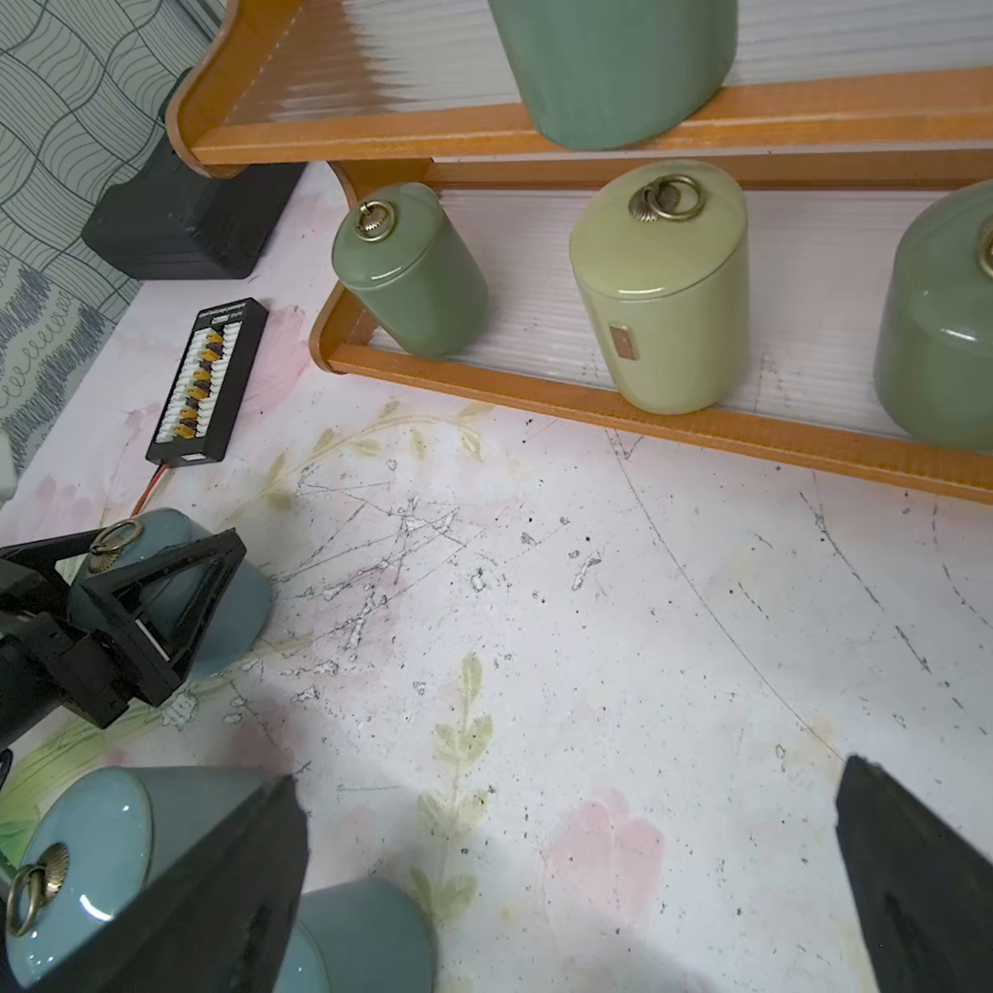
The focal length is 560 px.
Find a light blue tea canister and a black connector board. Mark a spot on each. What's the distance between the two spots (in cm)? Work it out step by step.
Light blue tea canister: at (124, 822), depth ≈ 24.0 cm
Black connector board: at (196, 422), depth ≈ 45.5 cm
Gap across the image ≈ 21.5 cm
Depth gap = 45.5 − 24.0 = 21.5 cm
Straight-line distance = √(gap across the image² + depth gap²) = √(21.5² + 21.5²) = 30.4 cm
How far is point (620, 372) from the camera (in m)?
0.288
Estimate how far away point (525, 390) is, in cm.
34.5
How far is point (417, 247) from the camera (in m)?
0.316
